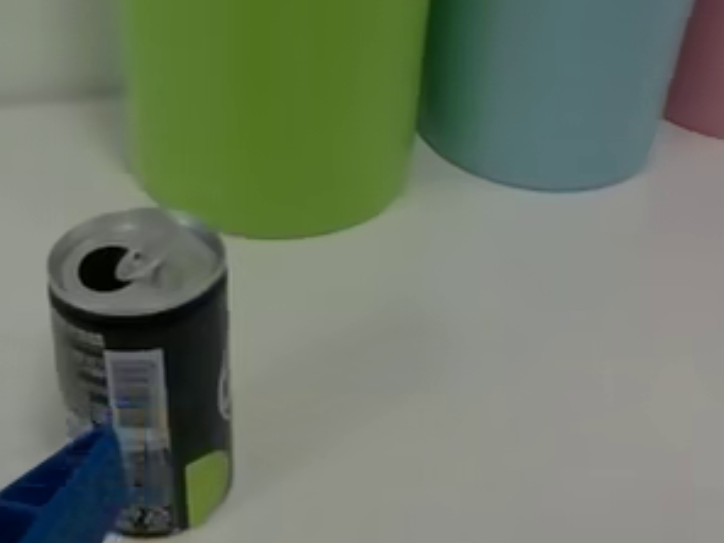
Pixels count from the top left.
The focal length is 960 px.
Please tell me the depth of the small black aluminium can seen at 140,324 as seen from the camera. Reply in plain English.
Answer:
Approximately 27.8 cm.
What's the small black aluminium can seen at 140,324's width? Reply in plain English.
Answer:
Probably around 5.0 cm.
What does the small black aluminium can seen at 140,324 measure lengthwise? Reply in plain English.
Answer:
Roughly 11.0 cm.
